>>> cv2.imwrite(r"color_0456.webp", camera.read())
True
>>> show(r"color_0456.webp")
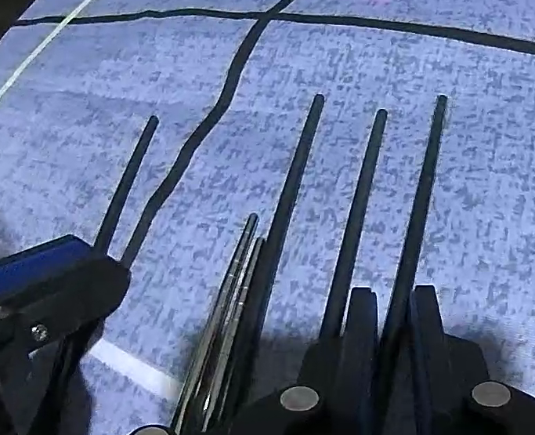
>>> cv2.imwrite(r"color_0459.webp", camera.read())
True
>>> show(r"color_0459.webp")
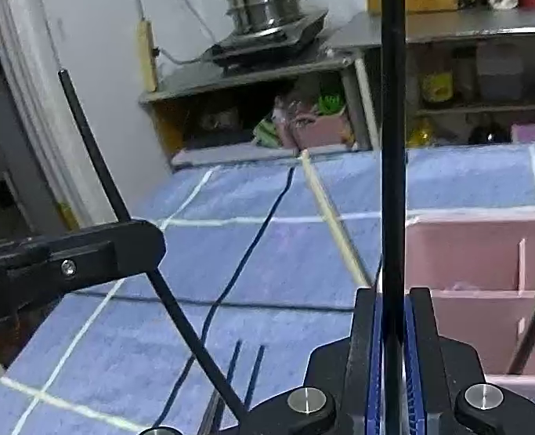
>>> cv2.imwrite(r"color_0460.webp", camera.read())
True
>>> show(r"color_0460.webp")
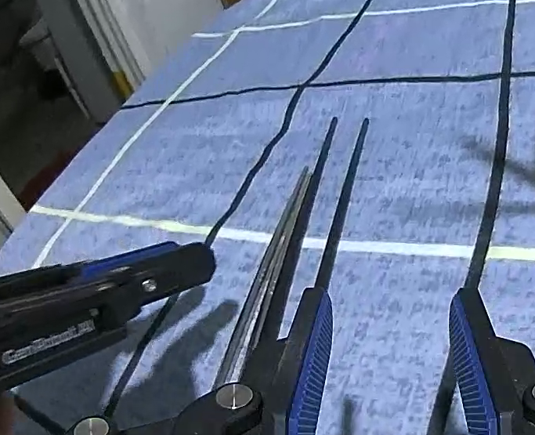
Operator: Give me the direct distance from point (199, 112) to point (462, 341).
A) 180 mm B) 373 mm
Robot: B) 373 mm
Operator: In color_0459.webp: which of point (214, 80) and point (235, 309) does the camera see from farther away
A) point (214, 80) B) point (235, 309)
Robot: A) point (214, 80)
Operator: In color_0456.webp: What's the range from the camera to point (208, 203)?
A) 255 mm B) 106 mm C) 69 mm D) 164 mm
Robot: D) 164 mm
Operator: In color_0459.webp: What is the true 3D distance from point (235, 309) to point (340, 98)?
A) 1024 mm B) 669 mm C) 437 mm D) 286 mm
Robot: A) 1024 mm
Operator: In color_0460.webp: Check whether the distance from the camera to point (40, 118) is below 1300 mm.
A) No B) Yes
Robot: A) No
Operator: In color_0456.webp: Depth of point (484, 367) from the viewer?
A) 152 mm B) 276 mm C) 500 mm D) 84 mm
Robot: D) 84 mm
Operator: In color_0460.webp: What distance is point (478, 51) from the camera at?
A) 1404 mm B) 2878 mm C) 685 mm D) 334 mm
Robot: D) 334 mm
